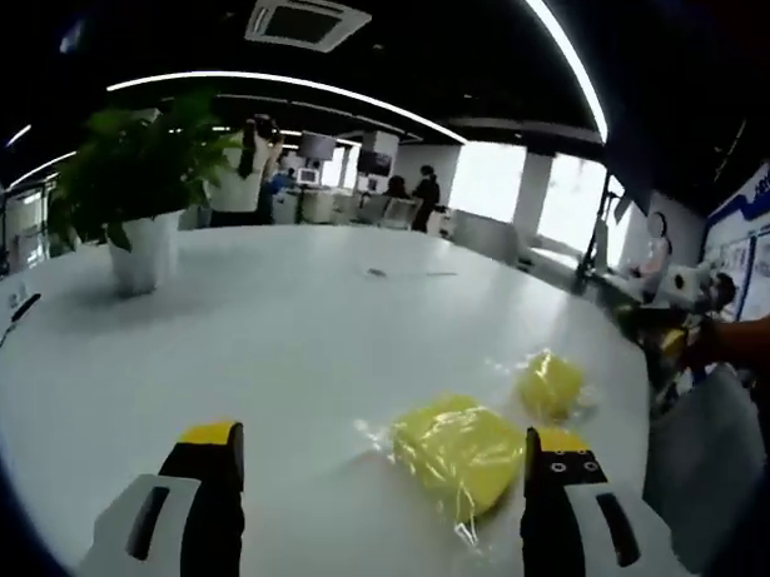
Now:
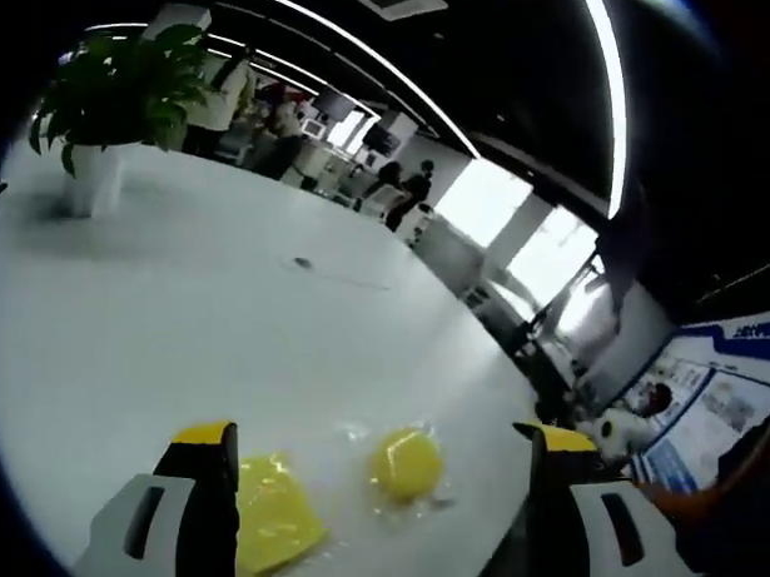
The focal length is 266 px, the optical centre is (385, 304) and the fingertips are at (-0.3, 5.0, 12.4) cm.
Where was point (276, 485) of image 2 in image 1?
[463, 418]
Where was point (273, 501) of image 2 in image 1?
[474, 430]
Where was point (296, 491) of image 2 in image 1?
[490, 416]
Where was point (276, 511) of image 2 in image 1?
[479, 438]
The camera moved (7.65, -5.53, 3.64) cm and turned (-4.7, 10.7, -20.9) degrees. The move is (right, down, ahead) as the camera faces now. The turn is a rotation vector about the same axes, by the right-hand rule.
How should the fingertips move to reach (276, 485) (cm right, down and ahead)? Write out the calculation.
Same point in image 1: (463, 418)
Lens distortion: too large to triangulate
Depth ~ 14.7 cm
Right of the camera ~ -7.9 cm
Down from the camera ~ 13.0 cm
Offset = (right, down, depth) - fingertips = (-7.9, 13.0, 14.7) - (-0.3, 5.0, 12.4) = (-7.6, 8.0, 2.3) cm
Between the fingers? no
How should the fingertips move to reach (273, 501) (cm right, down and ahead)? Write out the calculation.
Same point in image 1: (474, 430)
Lens distortion: too large to triangulate
Depth ~ 13.5 cm
Right of the camera ~ -7.8 cm
Down from the camera ~ 13.7 cm
Offset = (right, down, depth) - fingertips = (-7.8, 13.7, 13.5) - (-0.3, 5.0, 12.4) = (-7.5, 8.7, 1.1) cm
Between the fingers? no
